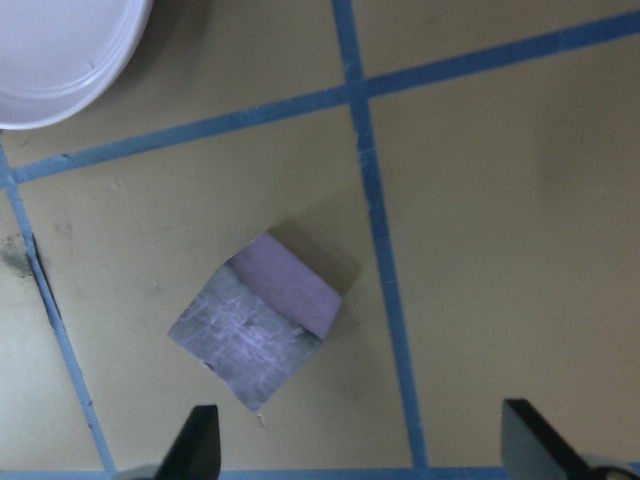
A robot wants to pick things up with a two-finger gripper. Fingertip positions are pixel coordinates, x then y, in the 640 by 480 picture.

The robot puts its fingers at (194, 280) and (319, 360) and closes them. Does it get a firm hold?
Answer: Yes

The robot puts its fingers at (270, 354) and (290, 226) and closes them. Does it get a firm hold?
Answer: No

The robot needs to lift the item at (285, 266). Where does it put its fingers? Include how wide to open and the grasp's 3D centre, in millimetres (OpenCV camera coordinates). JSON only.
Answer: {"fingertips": [[208, 259], [319, 363]], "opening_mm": 90, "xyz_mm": [-35, 43, 274]}

